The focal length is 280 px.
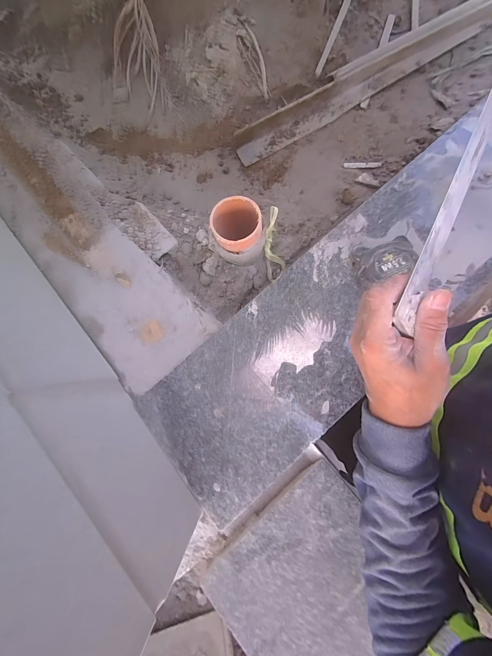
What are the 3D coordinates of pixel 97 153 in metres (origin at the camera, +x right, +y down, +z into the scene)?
(-0.350, -0.413, 0.633)

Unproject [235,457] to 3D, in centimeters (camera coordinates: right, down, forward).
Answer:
(-1.5, 17.6, 40.2)

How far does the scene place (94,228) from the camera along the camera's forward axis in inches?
19.79

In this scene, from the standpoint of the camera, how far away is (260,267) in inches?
20.35

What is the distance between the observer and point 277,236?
0.536 m

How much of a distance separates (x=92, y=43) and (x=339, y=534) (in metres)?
1.170

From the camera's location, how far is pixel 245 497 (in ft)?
1.283

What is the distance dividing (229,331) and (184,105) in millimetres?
567

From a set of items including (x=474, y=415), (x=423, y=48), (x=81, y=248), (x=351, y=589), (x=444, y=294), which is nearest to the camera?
(x=444, y=294)

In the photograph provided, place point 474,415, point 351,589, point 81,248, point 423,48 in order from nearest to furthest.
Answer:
point 474,415, point 351,589, point 81,248, point 423,48

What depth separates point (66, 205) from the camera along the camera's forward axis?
0.515 metres

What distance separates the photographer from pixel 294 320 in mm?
430

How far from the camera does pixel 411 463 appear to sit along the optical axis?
0.237 meters

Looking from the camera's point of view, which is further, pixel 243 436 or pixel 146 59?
pixel 146 59

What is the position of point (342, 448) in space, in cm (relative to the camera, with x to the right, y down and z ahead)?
(19.2, 23.8, 58.1)

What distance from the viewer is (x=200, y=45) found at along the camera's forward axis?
558 millimetres

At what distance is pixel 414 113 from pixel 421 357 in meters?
0.675

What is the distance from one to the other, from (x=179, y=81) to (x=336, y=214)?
48.5 cm

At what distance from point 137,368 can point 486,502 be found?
0.431m

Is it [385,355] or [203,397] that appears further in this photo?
[203,397]

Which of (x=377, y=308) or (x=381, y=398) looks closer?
(x=377, y=308)

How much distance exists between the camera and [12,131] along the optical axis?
0.548 metres
